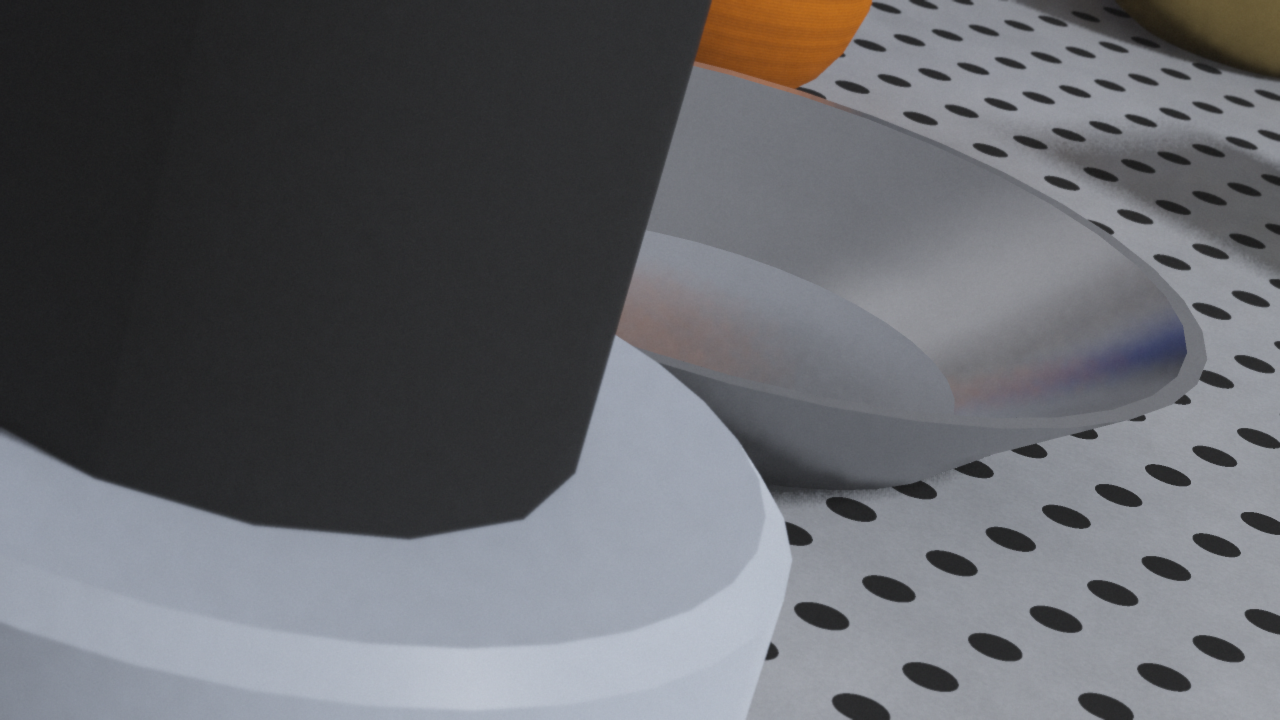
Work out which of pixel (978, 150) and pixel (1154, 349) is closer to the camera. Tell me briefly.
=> I'd say pixel (1154, 349).
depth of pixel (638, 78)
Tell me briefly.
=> Depth: 29.7 cm.
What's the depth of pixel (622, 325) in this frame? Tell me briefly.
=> Depth: 46.3 cm.
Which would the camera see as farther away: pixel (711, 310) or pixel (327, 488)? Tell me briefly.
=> Pixel (711, 310), I'd say.
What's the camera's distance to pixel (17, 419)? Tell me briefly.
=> That's 30.1 cm.
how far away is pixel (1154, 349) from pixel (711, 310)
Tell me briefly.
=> 6.7 cm
